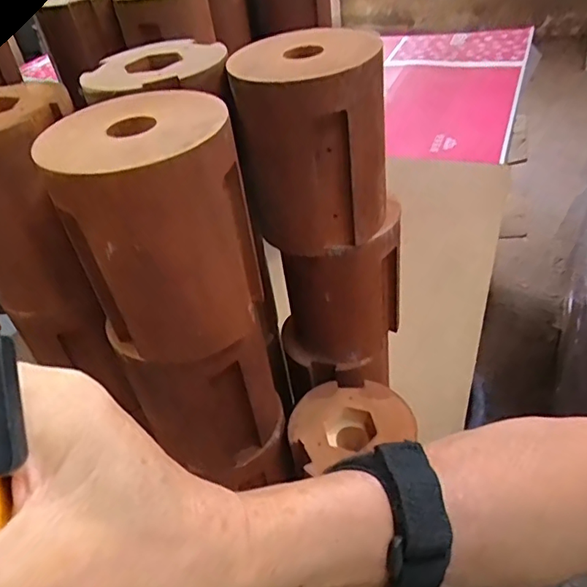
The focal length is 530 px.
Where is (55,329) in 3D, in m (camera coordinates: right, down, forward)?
(-0.136, 0.021, 0.300)

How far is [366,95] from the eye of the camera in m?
0.25

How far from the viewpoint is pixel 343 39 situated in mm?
271

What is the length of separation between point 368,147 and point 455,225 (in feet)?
1.29

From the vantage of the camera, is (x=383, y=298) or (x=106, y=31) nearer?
(x=383, y=298)

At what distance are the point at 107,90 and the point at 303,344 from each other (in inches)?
8.24

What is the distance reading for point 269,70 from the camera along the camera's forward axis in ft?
0.83

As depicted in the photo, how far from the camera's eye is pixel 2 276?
27.7cm

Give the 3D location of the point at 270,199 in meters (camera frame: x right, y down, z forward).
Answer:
(-0.013, -0.051, 0.287)

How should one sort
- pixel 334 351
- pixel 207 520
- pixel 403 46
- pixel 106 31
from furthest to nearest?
1. pixel 403 46
2. pixel 106 31
3. pixel 334 351
4. pixel 207 520

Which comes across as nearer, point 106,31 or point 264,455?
point 264,455

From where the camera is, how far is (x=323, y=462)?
12.40 inches

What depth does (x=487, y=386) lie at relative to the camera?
4.488ft

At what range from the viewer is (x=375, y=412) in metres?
0.34

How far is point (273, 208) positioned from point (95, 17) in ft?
0.96

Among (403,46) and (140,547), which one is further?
(403,46)

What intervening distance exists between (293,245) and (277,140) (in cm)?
6.4

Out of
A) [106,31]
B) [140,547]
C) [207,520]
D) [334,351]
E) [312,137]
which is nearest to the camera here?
[140,547]

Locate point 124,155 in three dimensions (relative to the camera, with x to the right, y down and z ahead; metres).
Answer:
(-0.062, -0.051, 0.193)

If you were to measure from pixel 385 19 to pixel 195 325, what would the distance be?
243.6 cm

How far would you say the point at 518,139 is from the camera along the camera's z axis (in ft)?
3.84

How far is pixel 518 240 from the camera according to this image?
1443 mm

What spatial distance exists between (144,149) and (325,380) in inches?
8.58
